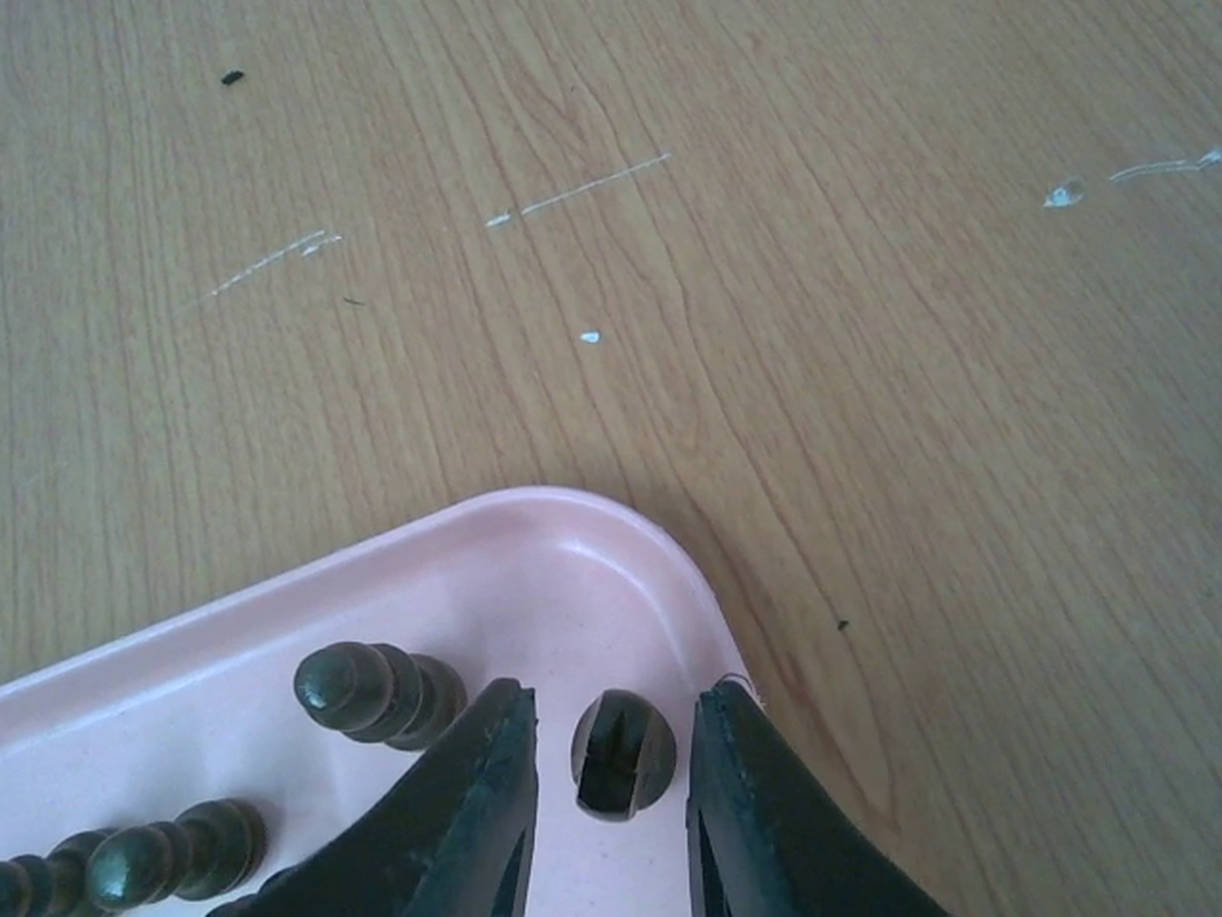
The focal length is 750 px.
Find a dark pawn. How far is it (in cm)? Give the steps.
Position in the image: (375, 692)
Endpoints: (366, 741), (391, 647)
Size in pixels = sqrt((391 - 366)^2 + (741 - 647)^2) = 97 px
Real size: about 1.4 cm
Depth = focal length * real size / size in pixels = 750 * 1.4 / 97 = 10.8 cm
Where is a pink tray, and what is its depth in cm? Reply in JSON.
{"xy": [548, 587], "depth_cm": 14.1}
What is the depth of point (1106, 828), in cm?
11.9
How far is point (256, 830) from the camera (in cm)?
13.0
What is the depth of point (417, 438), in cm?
15.9
